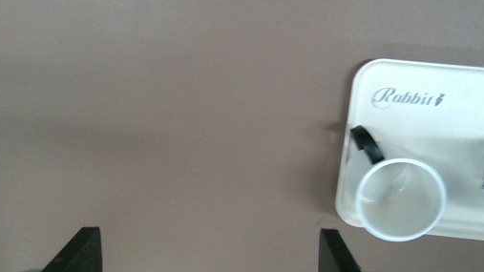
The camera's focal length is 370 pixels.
The handle near x=362, y=137 — how far ahead of the fingertips along the approach axis (centimetres)? Just the number.
25
Fingertips to the cup near x=398, y=193, what's the distance (centimetres)? Just the number.
39
left or right of the jaws: the handle near x=362, y=137
right
